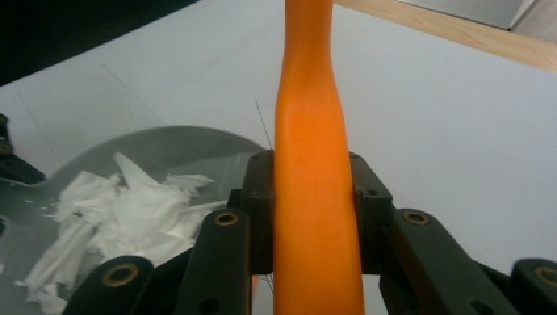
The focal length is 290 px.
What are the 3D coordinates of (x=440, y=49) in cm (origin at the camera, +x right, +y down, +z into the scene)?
(18.2, -12.2, 31.6)

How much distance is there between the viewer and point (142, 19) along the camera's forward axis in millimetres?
429

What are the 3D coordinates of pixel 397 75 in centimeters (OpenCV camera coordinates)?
(12.4, -8.5, 29.3)

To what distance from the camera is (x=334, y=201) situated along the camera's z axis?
0.080 metres

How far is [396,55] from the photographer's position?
0.313 metres

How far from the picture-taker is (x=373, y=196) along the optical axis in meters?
0.077

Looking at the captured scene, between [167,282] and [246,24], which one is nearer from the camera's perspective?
[167,282]

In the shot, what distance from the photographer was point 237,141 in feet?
0.823

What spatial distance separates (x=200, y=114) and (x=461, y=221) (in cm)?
23.5

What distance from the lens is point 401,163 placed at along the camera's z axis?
225 mm

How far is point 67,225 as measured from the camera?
0.198 metres

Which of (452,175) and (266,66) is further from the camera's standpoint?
(266,66)

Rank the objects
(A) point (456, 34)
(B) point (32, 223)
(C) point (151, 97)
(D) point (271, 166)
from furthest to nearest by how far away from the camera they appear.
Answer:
1. (A) point (456, 34)
2. (C) point (151, 97)
3. (B) point (32, 223)
4. (D) point (271, 166)

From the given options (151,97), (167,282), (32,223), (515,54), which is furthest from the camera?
(515,54)

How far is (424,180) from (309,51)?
16.2cm

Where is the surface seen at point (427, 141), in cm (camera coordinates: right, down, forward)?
(12.5, -1.4, 23.7)

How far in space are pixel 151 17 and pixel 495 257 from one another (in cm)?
49.5

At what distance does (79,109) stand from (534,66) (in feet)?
1.616

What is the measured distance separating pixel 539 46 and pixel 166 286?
1.501 ft

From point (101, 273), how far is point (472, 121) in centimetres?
28.5

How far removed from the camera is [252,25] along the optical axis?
37.6cm

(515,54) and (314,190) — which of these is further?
(515,54)

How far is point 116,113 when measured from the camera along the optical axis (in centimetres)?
29.0
